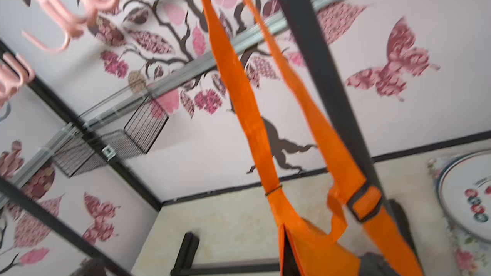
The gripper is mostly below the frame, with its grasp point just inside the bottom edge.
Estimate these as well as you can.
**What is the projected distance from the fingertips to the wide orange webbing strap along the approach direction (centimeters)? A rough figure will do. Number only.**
9

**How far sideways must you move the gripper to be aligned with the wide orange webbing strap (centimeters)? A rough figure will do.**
right 12

